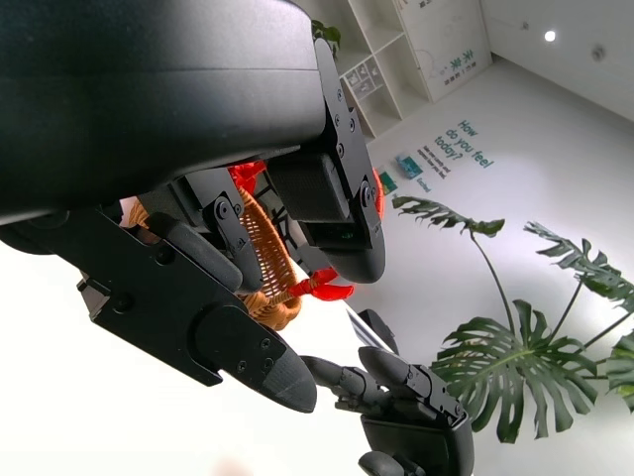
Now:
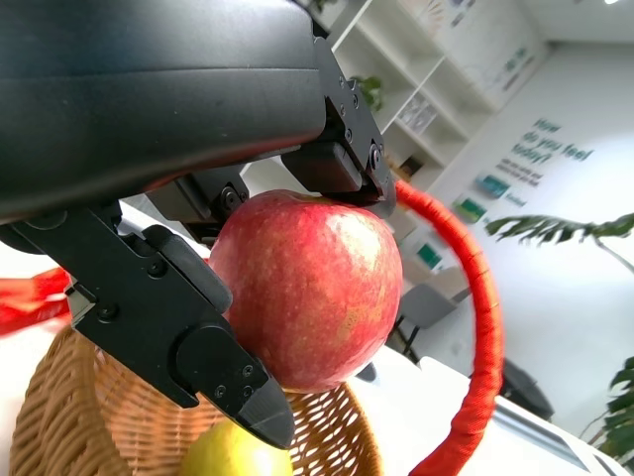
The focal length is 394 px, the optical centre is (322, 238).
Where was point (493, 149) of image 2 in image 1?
[419, 134]
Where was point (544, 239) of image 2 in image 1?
[433, 222]
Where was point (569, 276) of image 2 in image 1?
[444, 258]
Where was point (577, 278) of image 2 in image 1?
[449, 261]
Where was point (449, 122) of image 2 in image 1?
[389, 96]
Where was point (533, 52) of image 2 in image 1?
[477, 58]
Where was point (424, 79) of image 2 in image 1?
[380, 48]
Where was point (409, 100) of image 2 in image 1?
[360, 64]
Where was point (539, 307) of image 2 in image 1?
[414, 279]
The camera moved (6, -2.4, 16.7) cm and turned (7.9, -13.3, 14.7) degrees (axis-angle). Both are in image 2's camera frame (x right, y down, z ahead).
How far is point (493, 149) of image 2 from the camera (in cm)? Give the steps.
In image 1: (419, 134)
Lens distortion: small
Corrected for the turn = (419, 134) rotated by (-7.9, 13.3, -14.7) degrees = (493, 150)
Parallax in y = 150 - 149 = 1 px, too small to triangulate
Estimated depth ≈ 352.7 cm
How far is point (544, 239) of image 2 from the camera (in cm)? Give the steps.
In image 1: (433, 222)
Lens distortion: small
Corrected for the turn = (433, 222) rotated by (-7.9, 13.3, -14.7) degrees = (538, 234)
Parallax in x = 538 - 544 = -6 px, too small to triangulate
Estimated depth ≈ 182.4 cm
